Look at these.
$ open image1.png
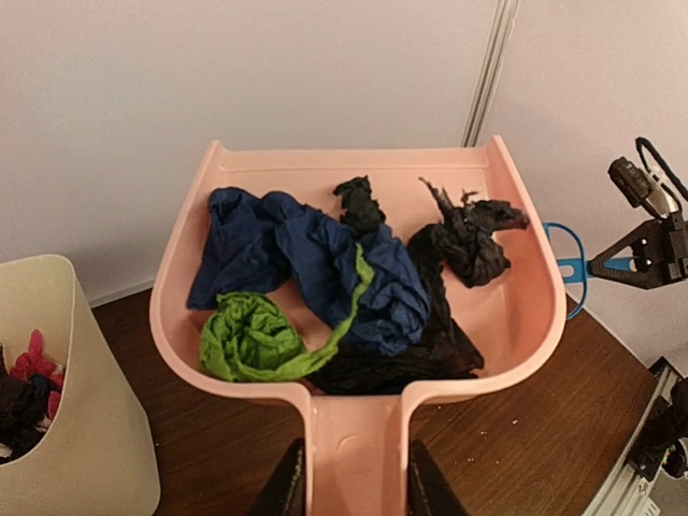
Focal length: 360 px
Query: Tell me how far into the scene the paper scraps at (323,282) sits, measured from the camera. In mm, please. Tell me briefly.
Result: Approximately 124 mm.
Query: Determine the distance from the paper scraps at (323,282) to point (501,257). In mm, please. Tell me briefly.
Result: Somewhere around 68 mm.
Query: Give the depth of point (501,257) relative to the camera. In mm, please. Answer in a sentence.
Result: Its depth is about 131 mm.
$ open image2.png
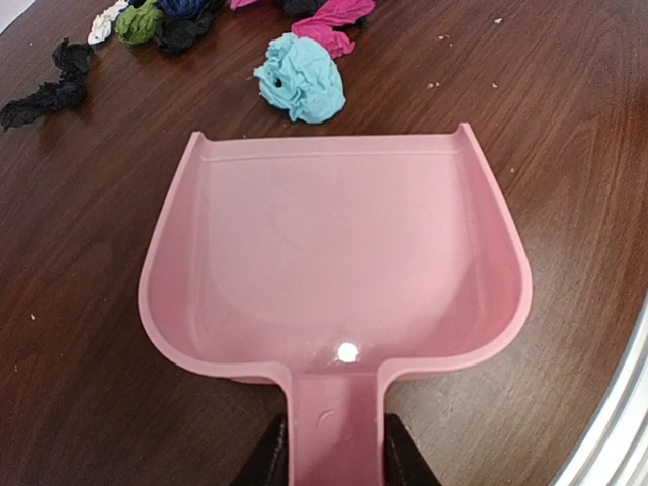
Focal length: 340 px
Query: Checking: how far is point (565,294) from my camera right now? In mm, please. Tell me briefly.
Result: 149 mm or so.
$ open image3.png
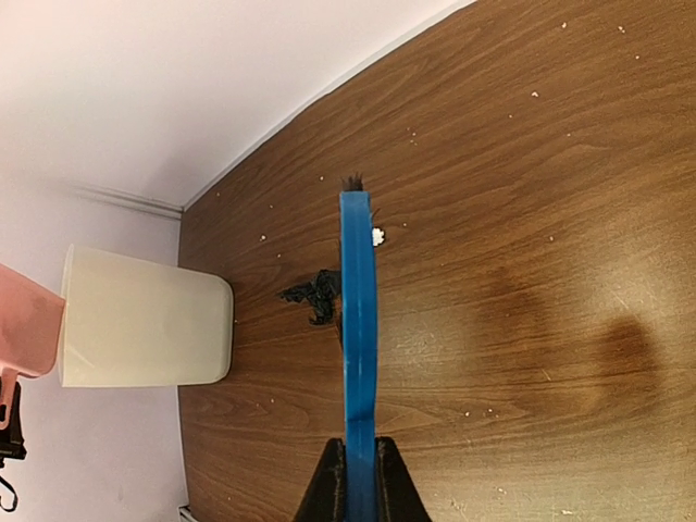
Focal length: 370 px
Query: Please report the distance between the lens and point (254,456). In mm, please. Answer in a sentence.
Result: It's 483 mm away.
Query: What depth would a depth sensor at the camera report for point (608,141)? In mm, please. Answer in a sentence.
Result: I'd estimate 239 mm.
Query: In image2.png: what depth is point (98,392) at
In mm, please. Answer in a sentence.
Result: It's roughly 142 mm from the lens.
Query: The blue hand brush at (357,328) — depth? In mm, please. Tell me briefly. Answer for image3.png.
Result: 82 mm or so.
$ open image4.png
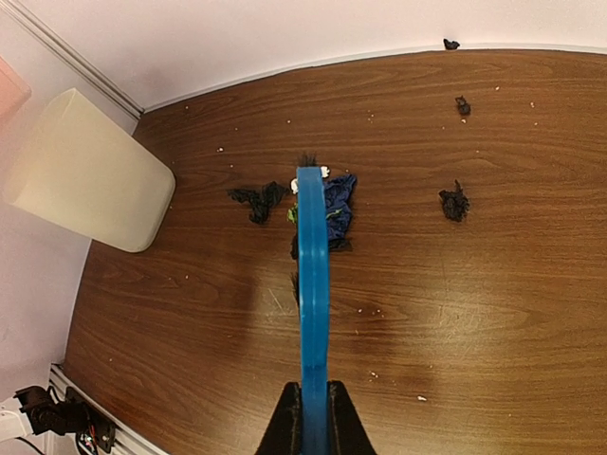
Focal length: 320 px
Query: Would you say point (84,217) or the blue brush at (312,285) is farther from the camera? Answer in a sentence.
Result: That would be point (84,217).
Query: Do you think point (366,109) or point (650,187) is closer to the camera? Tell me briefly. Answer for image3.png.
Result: Going with point (650,187).
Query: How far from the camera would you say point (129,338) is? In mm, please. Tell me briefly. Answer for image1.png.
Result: Around 503 mm.
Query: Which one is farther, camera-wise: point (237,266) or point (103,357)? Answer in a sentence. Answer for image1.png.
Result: Point (103,357) is further.
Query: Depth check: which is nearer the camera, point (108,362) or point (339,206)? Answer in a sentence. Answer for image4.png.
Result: It looks like point (339,206) is nearer.
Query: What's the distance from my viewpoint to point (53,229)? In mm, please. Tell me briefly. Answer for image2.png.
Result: About 165 mm.
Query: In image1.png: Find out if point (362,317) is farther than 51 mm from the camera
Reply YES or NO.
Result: YES
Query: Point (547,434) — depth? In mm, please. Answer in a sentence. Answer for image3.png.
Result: Its depth is about 237 mm.
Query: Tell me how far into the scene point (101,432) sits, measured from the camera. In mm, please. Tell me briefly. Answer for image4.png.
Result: About 421 mm.
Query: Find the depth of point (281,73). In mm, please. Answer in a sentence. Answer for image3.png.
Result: The depth is 487 mm.
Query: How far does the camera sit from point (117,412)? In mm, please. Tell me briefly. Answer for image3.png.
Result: Looks like 613 mm.
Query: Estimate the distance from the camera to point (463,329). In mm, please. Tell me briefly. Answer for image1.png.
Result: 130 mm, roughly.
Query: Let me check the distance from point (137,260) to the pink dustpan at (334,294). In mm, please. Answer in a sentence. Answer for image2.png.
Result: It comes to 106 mm.
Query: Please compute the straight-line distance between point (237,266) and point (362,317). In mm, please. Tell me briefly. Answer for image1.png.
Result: Just about 51 mm.
